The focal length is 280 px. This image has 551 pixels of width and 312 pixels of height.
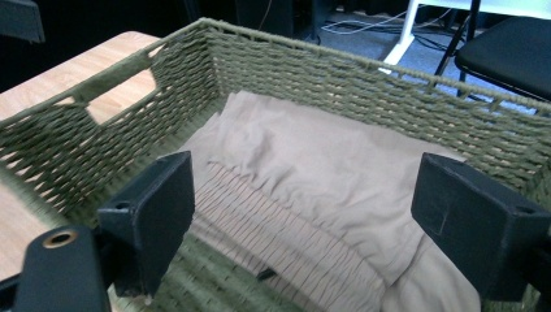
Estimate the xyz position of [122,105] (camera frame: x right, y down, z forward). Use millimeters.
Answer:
(-237, -78, 439)

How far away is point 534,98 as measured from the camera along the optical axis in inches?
27.21

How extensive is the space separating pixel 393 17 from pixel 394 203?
6.620 ft

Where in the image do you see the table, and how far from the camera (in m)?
(70, 72), 0.531 m

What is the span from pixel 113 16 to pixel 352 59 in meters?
1.363

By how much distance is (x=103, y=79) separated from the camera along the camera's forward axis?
0.282 m

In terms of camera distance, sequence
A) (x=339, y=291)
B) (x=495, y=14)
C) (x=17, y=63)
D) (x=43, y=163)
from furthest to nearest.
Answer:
(x=495, y=14)
(x=17, y=63)
(x=43, y=163)
(x=339, y=291)

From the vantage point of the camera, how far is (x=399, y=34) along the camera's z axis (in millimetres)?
1794

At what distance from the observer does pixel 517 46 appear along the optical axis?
0.786m

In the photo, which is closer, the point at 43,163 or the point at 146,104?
the point at 43,163

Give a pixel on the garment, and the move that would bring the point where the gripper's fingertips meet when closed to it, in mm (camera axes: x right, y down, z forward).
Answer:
(325,176), offset (41, 14, 167)

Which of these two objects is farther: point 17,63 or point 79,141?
point 17,63

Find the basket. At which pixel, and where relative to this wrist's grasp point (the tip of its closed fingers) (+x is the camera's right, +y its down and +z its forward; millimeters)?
(273, 66), offset (-11, -109, 215)

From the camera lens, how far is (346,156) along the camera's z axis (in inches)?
11.19

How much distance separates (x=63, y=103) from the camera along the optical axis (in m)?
0.259

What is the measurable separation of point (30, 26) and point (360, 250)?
0.910 feet

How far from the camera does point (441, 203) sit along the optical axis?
0.266 ft

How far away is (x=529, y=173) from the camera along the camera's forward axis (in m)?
0.233

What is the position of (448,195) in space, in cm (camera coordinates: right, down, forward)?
(4.8, 1.1, 7.8)

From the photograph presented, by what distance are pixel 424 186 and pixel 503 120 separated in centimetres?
19.2
